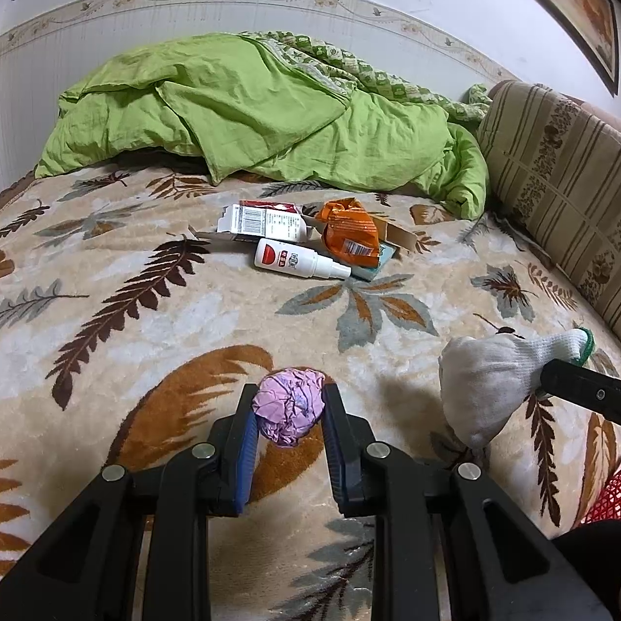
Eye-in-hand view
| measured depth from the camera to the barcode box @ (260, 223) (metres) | 0.298 |
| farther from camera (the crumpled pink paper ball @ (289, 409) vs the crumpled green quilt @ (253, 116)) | crumpled green quilt |
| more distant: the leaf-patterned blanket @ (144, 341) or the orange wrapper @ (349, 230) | orange wrapper |
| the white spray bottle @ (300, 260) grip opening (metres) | 0.030 |
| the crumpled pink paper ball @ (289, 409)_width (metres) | 0.025 |
